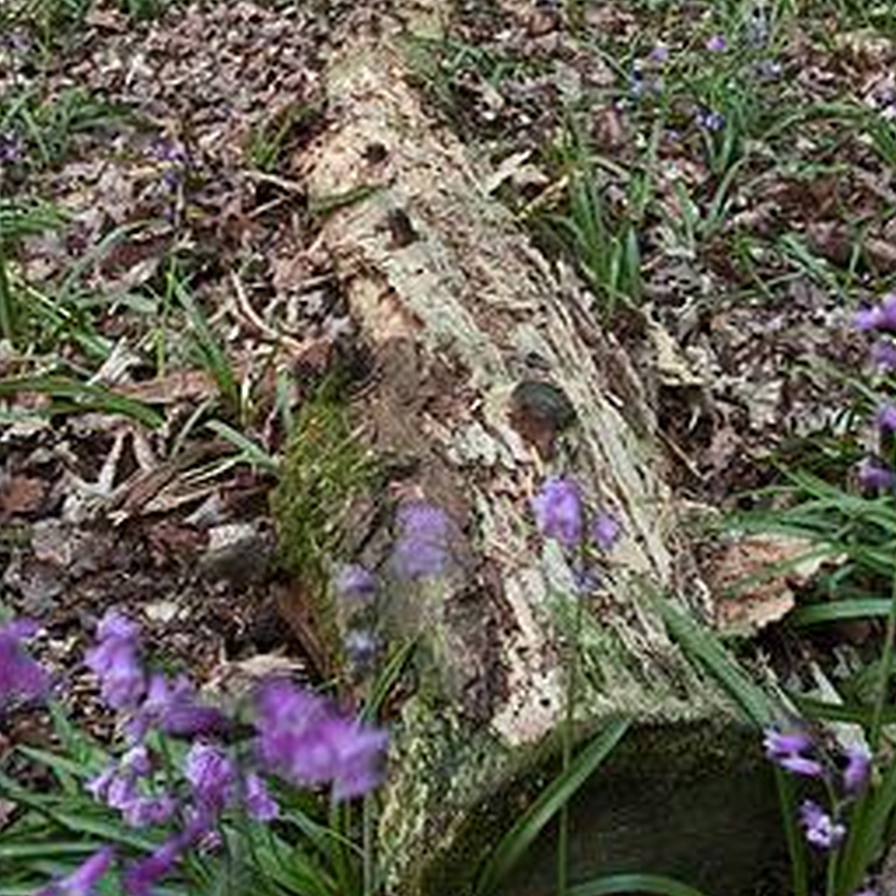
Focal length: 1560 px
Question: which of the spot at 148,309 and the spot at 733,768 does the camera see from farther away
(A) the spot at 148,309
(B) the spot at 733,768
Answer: A

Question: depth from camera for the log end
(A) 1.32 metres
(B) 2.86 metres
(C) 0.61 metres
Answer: A

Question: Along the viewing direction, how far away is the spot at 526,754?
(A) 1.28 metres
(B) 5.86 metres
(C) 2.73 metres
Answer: A

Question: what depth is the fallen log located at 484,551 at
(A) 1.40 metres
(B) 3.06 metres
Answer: A

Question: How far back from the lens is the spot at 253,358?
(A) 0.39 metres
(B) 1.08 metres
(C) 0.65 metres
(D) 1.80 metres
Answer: D

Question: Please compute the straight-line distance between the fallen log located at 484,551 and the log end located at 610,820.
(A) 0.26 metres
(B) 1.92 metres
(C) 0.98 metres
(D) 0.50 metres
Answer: A

